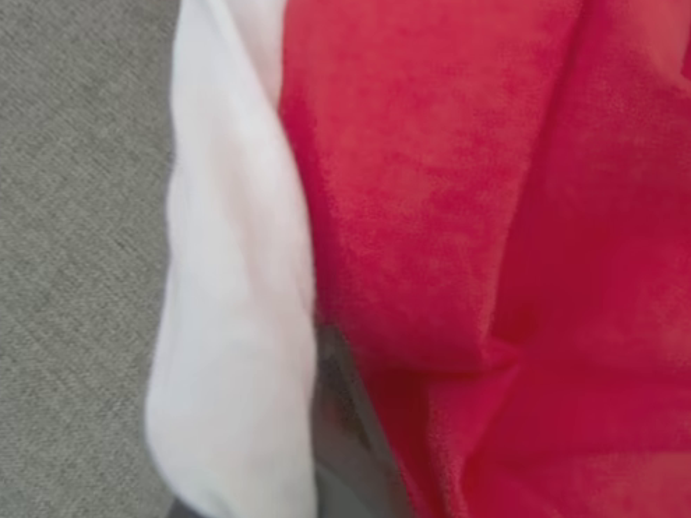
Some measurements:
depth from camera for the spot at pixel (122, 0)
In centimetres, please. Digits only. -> 16.7
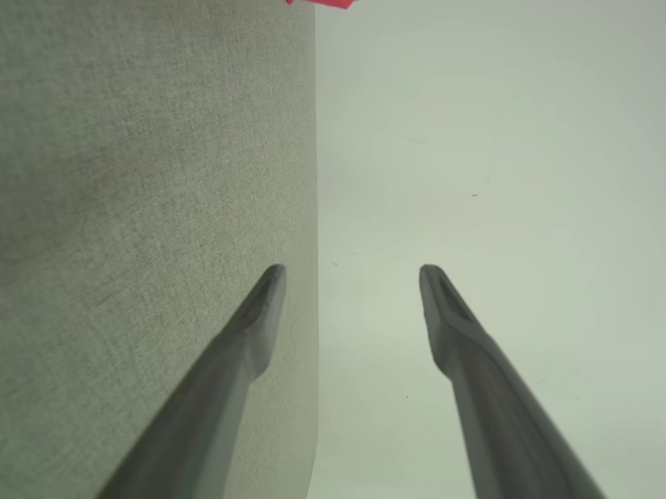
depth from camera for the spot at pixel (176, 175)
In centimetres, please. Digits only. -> 13.7
